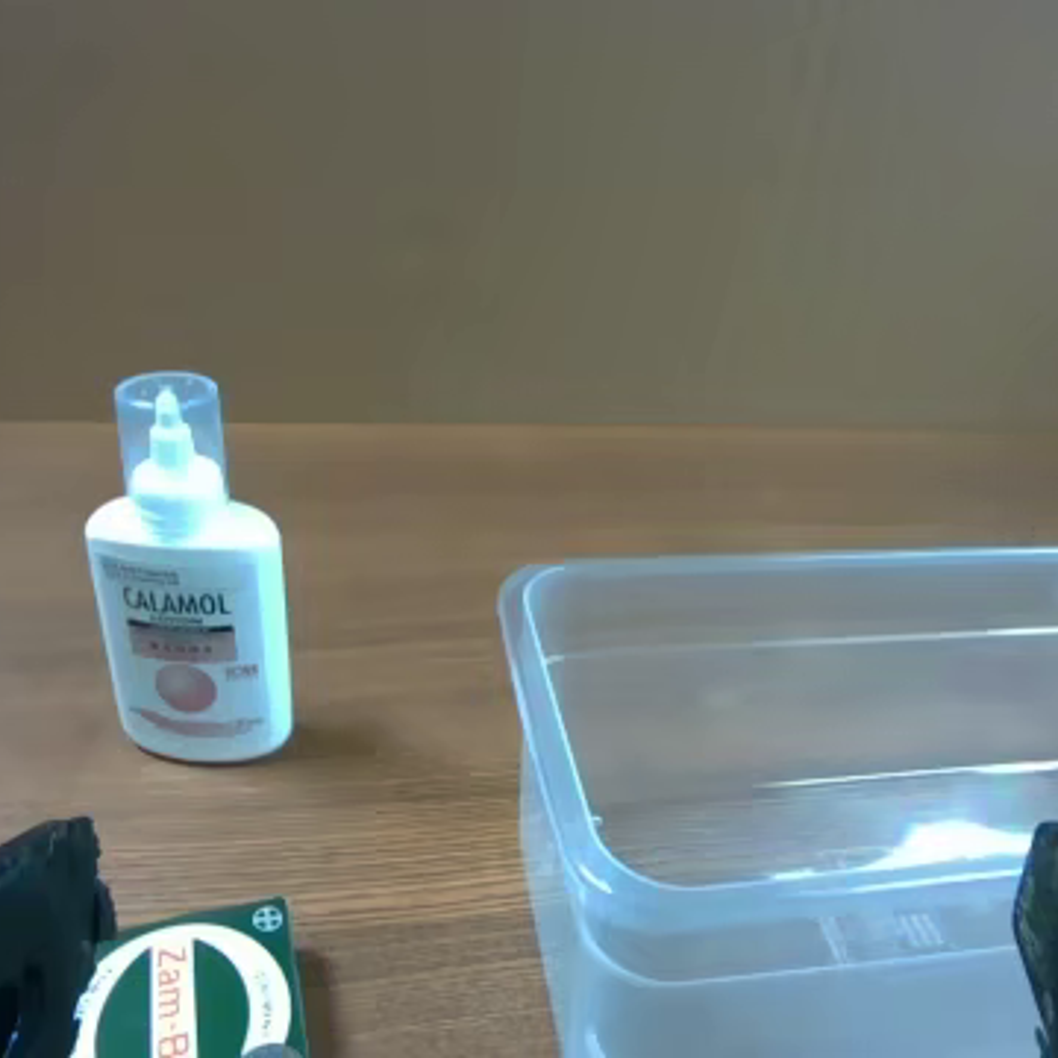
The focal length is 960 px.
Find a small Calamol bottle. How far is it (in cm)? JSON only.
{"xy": [183, 545], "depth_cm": 29.4}
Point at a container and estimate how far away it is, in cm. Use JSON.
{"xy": [821, 721], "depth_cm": 34.8}
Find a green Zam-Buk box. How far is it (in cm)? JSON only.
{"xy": [195, 988], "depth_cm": 23.7}
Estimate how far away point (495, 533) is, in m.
0.51
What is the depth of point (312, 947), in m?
0.28
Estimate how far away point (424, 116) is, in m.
0.54
